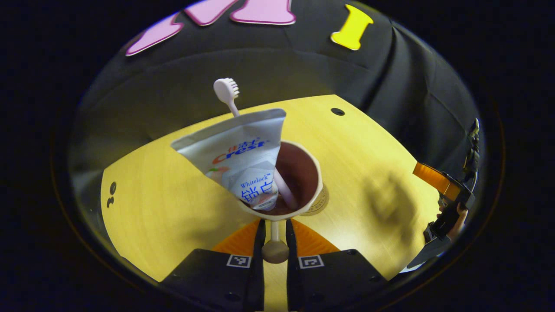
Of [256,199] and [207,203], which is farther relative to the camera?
[207,203]

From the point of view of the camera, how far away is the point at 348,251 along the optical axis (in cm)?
6.3

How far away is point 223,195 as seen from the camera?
0.739 ft

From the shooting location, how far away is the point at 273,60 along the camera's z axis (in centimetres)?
24.4

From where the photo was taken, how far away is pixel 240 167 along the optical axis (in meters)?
0.073

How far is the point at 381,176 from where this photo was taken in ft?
0.854

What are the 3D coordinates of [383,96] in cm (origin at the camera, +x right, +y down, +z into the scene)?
(53.9, -36.5, 48.3)

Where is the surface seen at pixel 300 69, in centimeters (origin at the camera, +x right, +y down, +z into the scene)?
(6.3, -27.6, 29.8)

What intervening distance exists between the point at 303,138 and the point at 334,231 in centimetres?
24.0

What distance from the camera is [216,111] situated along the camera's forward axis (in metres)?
0.317

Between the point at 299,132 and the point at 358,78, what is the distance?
408mm

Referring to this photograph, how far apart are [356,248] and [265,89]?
1.472 ft

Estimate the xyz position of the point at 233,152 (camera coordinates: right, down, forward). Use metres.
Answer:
(-0.021, -0.004, 0.064)

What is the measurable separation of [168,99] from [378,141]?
0.564 metres

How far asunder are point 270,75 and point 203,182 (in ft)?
1.033

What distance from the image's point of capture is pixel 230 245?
0.270ft

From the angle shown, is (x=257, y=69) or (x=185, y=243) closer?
(x=185, y=243)

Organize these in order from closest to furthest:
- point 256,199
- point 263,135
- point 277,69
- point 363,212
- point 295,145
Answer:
point 263,135, point 256,199, point 295,145, point 363,212, point 277,69

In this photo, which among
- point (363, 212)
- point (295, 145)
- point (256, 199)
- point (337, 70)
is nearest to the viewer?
point (256, 199)

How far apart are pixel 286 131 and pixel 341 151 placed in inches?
5.59

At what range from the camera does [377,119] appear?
0.600m

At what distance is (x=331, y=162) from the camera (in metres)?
0.280

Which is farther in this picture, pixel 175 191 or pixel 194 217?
pixel 175 191
